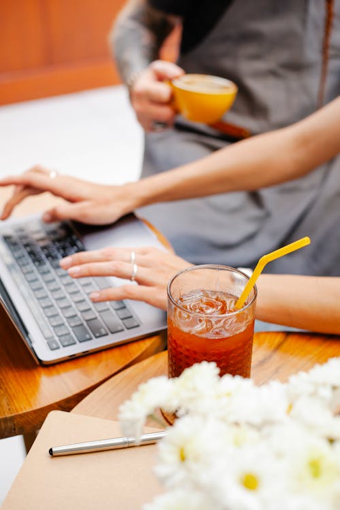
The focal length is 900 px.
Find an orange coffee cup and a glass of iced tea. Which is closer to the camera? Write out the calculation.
Orange coffee cup: at (202, 96), depth: about 119.9 cm
Glass of iced tea: at (210, 320), depth: about 79.9 cm
Compare the depths: 79.9 < 119.9
Answer: glass of iced tea
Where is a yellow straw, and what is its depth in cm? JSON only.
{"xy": [266, 262], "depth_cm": 80.9}
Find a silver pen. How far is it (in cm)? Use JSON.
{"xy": [107, 444], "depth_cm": 80.5}
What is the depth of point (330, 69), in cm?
136.9
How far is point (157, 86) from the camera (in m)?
1.29
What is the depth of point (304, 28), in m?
1.36
